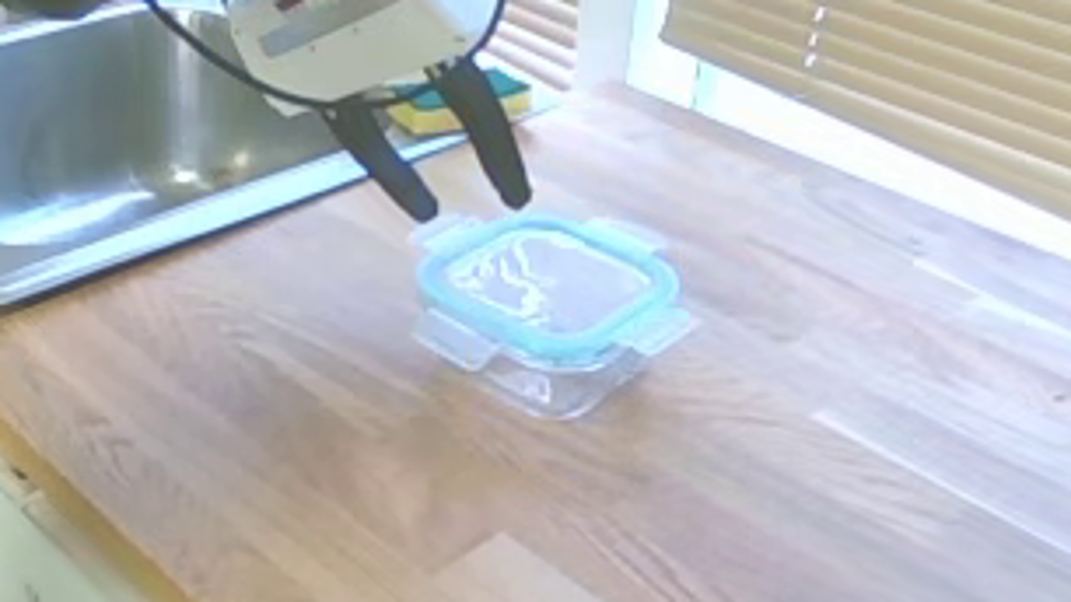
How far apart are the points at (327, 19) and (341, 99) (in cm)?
6.5
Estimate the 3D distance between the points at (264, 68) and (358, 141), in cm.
7.5
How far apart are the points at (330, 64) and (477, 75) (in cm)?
9.3
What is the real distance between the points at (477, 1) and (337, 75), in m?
0.121
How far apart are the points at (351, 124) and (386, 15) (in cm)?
11.4
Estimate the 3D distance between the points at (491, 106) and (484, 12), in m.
0.070
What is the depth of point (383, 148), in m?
0.850
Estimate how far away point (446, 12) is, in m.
0.711
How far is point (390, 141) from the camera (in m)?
0.853
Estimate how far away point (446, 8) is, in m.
0.710
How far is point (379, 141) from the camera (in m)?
0.849
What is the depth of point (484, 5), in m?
0.722
